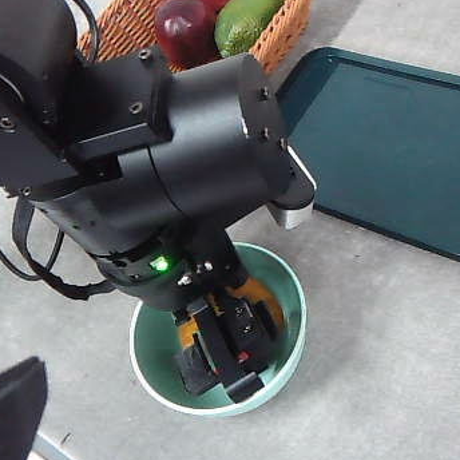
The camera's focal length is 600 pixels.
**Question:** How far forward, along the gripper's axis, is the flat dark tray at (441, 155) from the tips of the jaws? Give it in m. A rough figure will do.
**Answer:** 0.36

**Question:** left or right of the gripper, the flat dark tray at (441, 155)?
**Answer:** right

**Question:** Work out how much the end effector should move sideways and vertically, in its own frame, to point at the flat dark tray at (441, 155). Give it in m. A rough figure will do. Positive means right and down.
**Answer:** 0.14, 0.05

